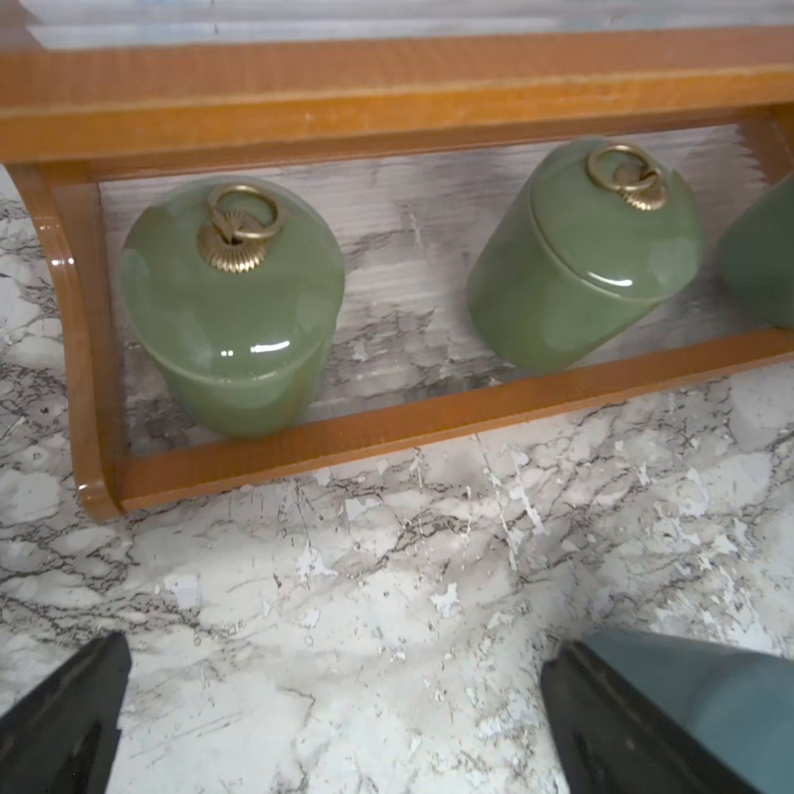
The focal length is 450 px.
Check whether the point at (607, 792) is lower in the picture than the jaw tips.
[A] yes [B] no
A
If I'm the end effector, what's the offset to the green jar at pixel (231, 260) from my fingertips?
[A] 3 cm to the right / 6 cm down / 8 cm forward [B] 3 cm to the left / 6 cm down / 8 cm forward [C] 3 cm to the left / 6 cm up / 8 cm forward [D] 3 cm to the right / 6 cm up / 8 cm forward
C
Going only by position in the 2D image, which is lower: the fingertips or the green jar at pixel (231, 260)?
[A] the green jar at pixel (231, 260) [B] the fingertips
B
